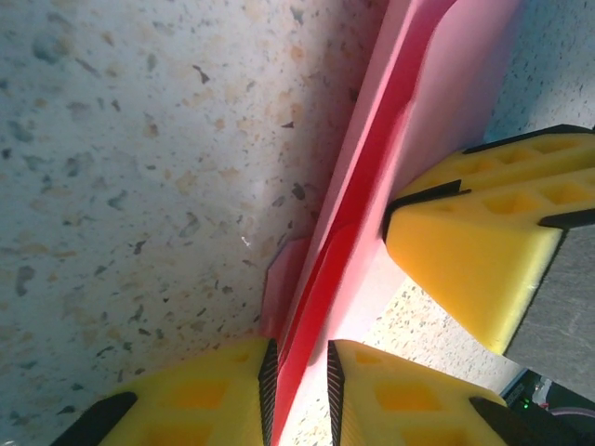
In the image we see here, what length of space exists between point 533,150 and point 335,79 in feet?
0.227

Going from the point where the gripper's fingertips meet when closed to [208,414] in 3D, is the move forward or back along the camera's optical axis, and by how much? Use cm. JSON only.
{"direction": "back", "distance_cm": 3.6}

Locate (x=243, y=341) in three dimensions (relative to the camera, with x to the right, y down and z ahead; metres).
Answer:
(-0.013, 0.028, 0.084)

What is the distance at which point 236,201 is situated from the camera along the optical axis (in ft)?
0.247

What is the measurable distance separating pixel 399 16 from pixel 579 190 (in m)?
0.058

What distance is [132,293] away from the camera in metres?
0.068

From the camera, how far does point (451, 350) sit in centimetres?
20.9

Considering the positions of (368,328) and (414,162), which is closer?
(414,162)

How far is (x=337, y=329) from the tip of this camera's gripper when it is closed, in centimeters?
2.7

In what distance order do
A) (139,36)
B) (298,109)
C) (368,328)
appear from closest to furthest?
(139,36) < (298,109) < (368,328)

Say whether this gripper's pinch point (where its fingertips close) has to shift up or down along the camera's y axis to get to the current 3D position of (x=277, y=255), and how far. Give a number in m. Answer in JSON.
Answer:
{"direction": "up", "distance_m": 0.026}

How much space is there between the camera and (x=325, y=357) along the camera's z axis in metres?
0.120

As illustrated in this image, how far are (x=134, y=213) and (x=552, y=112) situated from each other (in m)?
0.196

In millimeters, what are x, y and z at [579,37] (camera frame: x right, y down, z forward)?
(127, -83, 162)

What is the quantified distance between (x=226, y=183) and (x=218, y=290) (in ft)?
0.081

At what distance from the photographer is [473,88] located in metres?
0.121

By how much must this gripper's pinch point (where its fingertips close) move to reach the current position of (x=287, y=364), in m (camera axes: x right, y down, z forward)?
(-0.004, 0.008, 0.014)

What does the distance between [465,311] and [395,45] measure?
0.216 feet

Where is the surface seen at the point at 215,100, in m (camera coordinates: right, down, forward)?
(-0.015, -0.022, 0.065)

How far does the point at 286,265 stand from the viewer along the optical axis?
9.2 centimetres

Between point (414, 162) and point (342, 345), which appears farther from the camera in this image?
point (414, 162)

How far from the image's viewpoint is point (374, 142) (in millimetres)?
95

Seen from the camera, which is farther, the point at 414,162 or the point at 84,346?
the point at 414,162

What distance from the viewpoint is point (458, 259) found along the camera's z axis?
0.087 m

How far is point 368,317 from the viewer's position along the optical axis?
12.9 centimetres

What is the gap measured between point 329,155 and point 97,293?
0.057 m

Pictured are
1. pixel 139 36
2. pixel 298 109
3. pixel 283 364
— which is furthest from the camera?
pixel 283 364
